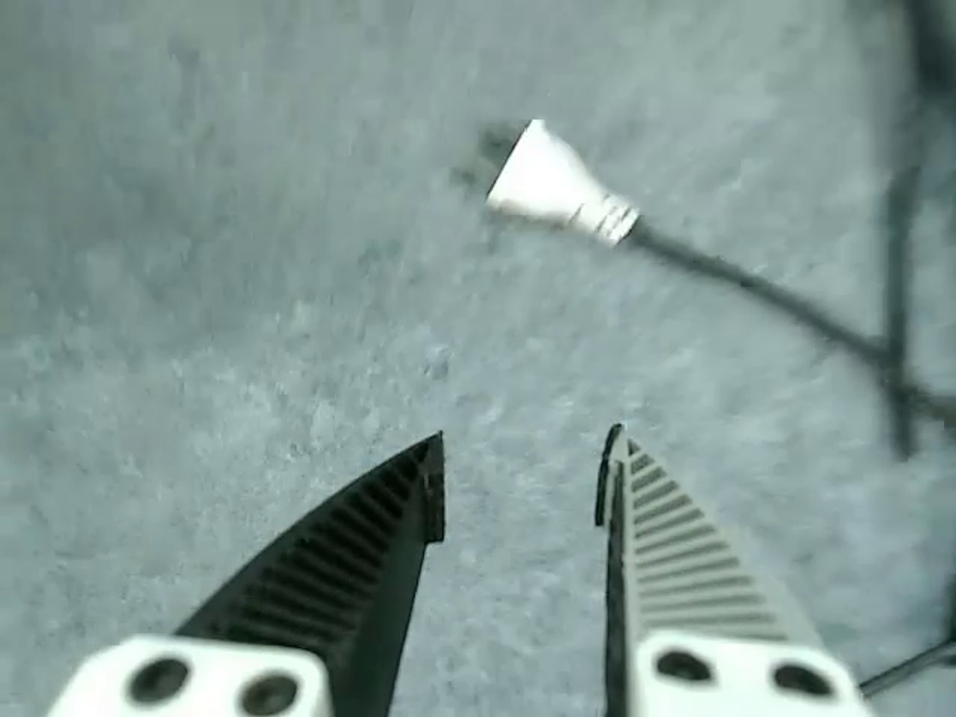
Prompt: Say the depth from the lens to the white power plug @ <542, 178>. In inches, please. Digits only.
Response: 7

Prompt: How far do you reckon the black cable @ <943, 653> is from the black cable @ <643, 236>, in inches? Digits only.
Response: 6

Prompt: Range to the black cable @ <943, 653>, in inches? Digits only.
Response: 8

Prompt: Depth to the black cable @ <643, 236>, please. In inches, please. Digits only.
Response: 7

